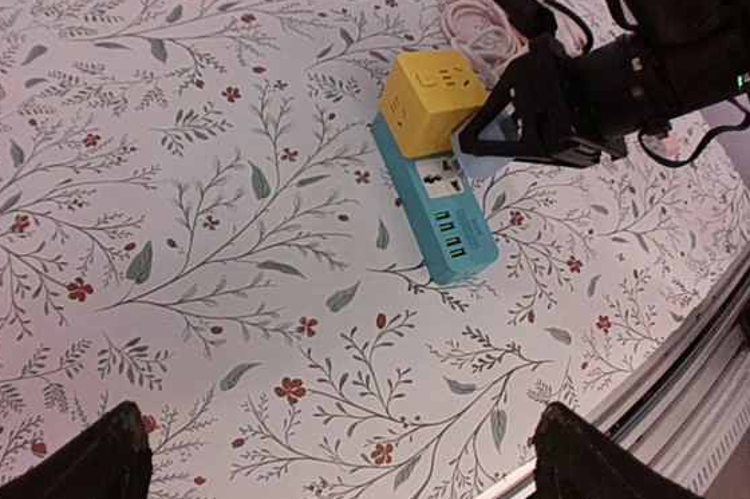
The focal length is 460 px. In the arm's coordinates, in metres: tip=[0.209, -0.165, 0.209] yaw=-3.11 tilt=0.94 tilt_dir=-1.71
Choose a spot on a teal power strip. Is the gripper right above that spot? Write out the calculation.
Teal power strip: at (449, 228)
Spot straight below the gripper: (266, 427)
Gap right in the picture ≈ 0.126 m
Gap up in the picture ≈ 0.145 m
Picture right, in the arm's axes = (cos(yaw), sin(yaw)) = (cos(-3.11), sin(-3.11)) = (-1.000, -0.032)
Picture up, in the arm's axes = (-sin(yaw), cos(yaw)) = (0.032, -1.000)
Move = gap right × picture right + gap up × picture up = 0.126 × (-1.000, -0.032) + 0.145 × (0.032, -1.000) = (-0.121, -0.149) m
Target = tip + move = (0.209, -0.165) + (-0.121, -0.149) = (0.088, -0.314) m
Length of the move = √((-0.121)² + (-0.149)²) = 0.192 m
Lined up (within 0.02 m)? 0.192 ≥ 0.02, so no
